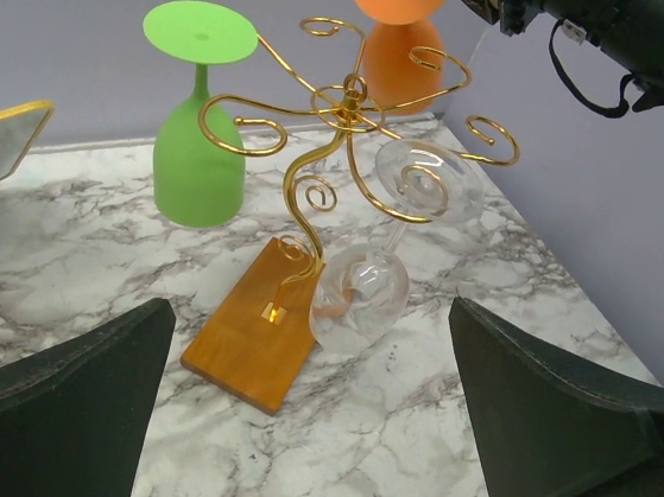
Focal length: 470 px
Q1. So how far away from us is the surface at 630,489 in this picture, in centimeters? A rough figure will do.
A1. The surface at 630,489 is at a depth of 6 cm.

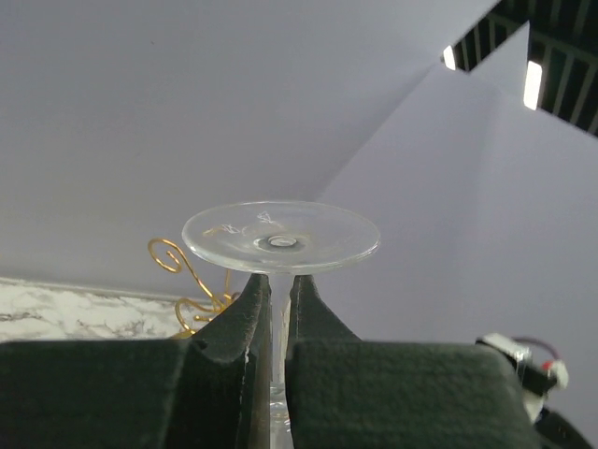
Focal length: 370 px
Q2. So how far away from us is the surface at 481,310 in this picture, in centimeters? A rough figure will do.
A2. The surface at 481,310 is at a depth of 79 cm.

